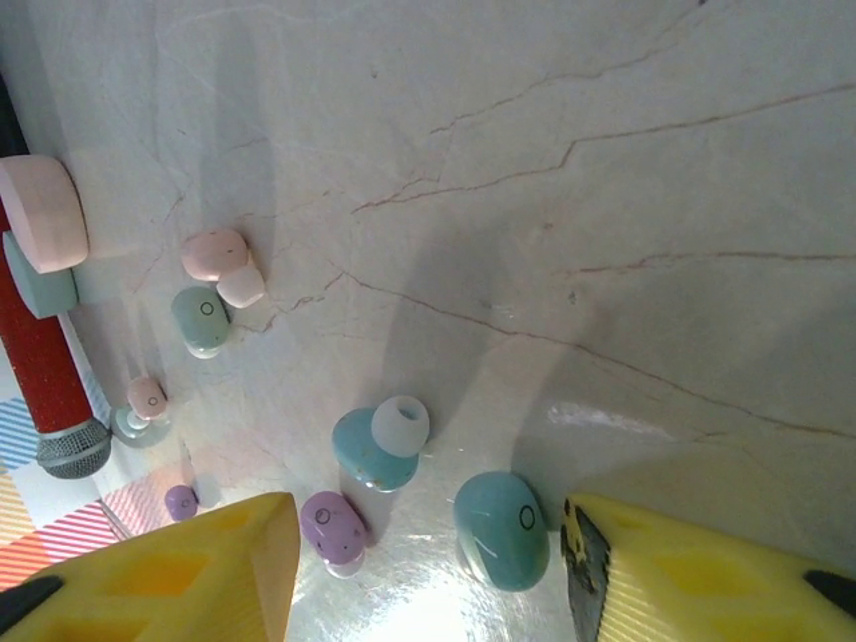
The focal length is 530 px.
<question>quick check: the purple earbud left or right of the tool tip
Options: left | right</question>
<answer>left</answer>
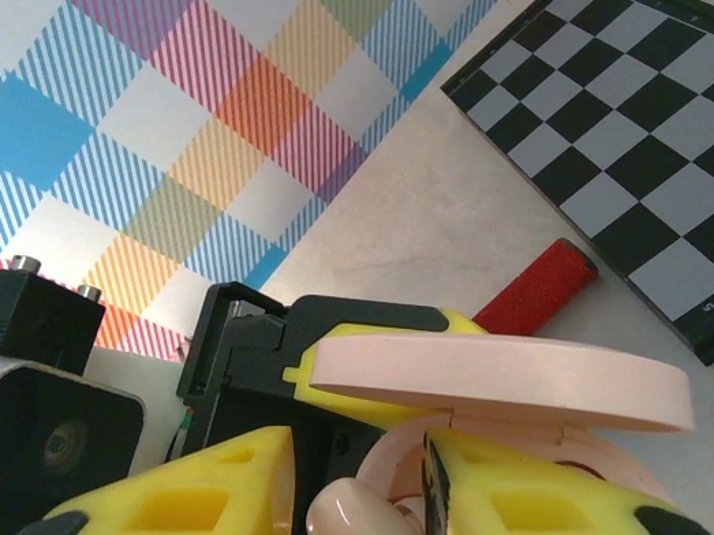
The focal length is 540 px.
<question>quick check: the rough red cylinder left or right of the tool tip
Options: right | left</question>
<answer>right</answer>
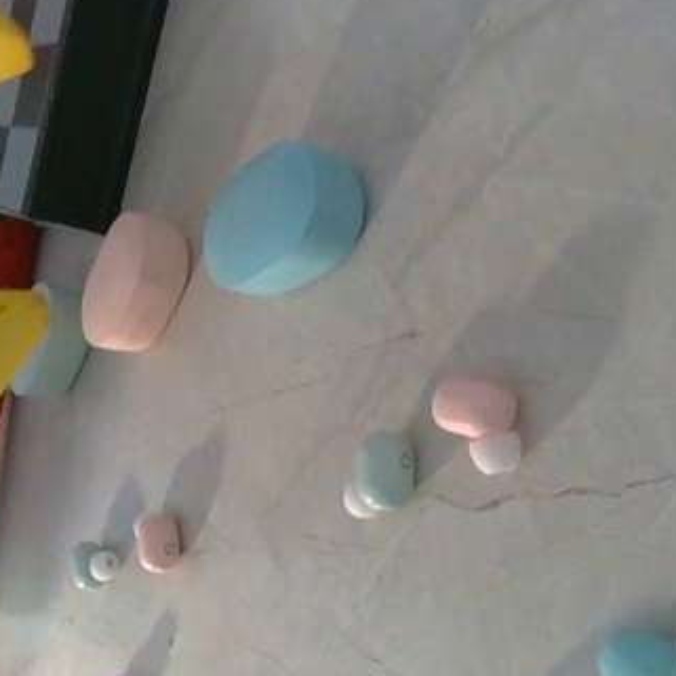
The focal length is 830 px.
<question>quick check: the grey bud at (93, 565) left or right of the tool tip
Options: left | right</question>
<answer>left</answer>
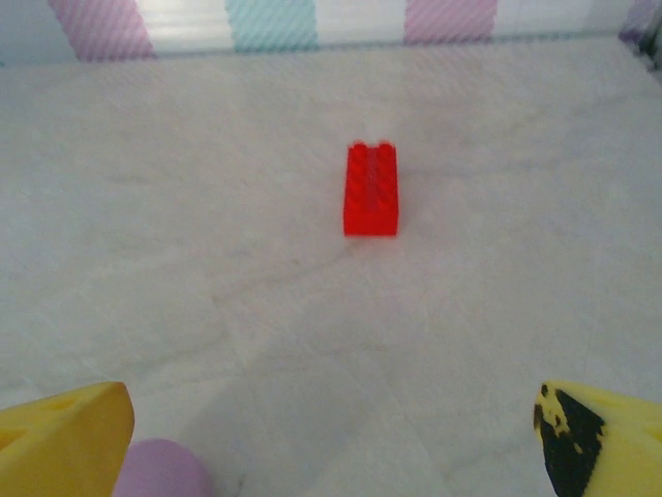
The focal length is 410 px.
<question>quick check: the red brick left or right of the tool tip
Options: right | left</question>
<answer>right</answer>
